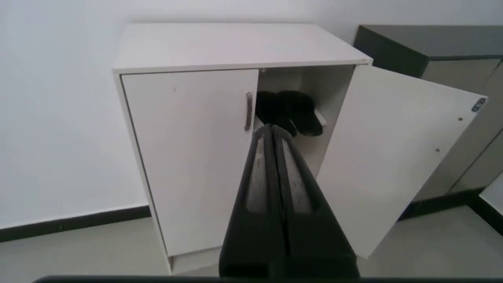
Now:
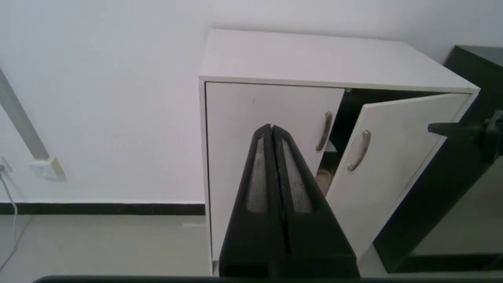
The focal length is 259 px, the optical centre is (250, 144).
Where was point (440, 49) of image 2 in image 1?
[348, 29]
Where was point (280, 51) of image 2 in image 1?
[199, 40]
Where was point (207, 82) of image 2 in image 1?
[122, 75]
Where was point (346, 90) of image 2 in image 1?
[260, 70]
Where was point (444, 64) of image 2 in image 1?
[352, 41]
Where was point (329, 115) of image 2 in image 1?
[250, 95]
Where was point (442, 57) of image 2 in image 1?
[351, 36]
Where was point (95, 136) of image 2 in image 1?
[17, 151]
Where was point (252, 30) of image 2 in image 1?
[172, 23]
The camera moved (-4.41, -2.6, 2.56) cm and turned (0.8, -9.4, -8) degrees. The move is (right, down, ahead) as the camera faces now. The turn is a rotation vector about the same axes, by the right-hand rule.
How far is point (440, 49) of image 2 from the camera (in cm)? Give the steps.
In image 1: (348, 29)
Lens distortion: small
With the camera's turn undone = (348, 29) rotated by (-0.8, 9.4, 8) degrees = (416, 43)
Disparity in x = 416 − 440 = -24 px
Pixels from centre = 416 − 250 = 166 px
Depth = (focal length × move right − pixels from centre × move ahead) ÷ disparity = (259 × (-4.41) − 166 × 2.56) ÷ (-24) = (-1142.19 − 424.96) ÷ (-24) = -1567.15 ÷ (-24) = 65.3 cm
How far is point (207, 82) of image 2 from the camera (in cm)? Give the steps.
In image 1: (122, 75)
Lens distortion: small
With the camera's turn undone = (122, 75) rotated by (-0.8, 9.4, 8) degrees = (181, 70)
Disparity in x = 181 − 207 = -26 px
Pixels from centre = 181 − 250 = -69 px
Depth = (focal length × move right − pixels from centre × move ahead) ÷ disparity = (259 × (-4.41) − (-69) × 2.56) ÷ (-26) = (-1142.19 − (-176.64)) ÷ (-26) = -965.55 ÷ (-26) = 37.1 cm
